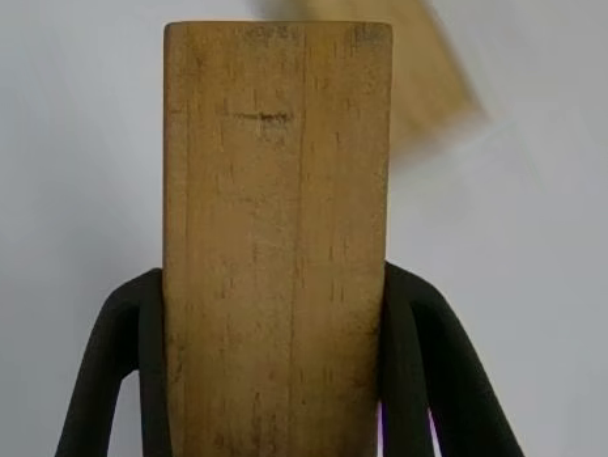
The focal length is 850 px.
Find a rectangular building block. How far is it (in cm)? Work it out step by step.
Location: (276, 238)
Opposite edges: (164, 247), (385, 249)
Apparent span = sqrt((385 - 164)**2 + (249 - 247)**2) = 221 px
Actual span ~ 3.1 cm
Depth = focal length * actual span / apparent span = 850 * 3.1 / 221 = 11.9 cm
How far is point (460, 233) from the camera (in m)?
0.261
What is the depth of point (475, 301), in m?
0.260
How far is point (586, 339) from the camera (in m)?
0.262
